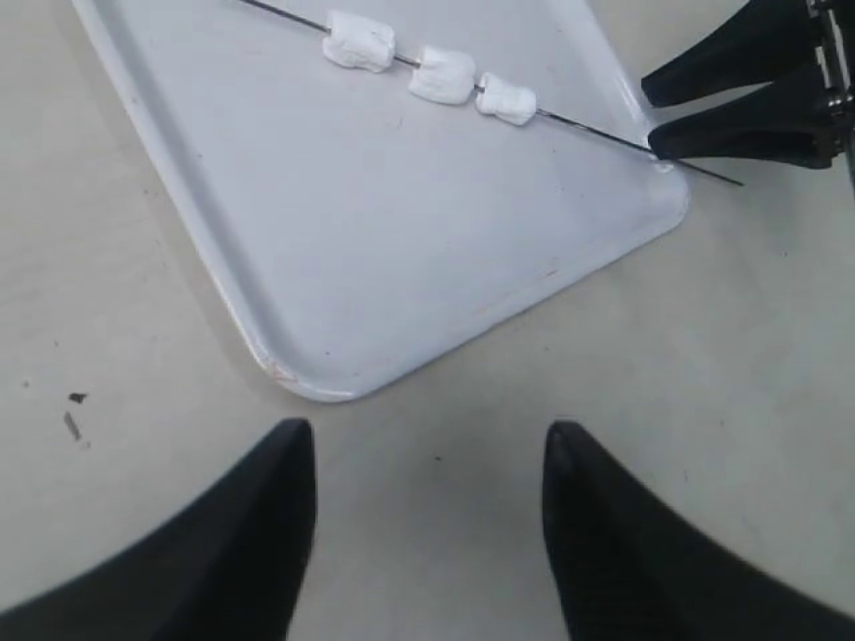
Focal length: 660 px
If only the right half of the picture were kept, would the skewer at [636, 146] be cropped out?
No.

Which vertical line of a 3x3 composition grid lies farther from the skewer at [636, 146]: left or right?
Left.

